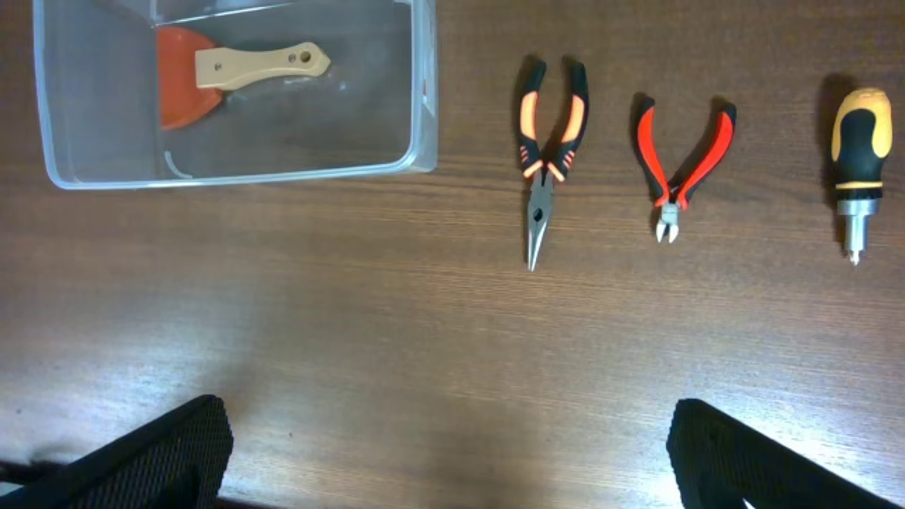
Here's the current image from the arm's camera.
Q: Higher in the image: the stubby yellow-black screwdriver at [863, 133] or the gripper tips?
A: the stubby yellow-black screwdriver at [863, 133]
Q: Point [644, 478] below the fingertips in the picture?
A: yes
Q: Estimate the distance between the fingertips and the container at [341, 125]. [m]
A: 0.371
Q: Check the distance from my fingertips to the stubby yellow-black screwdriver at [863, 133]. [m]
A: 0.372
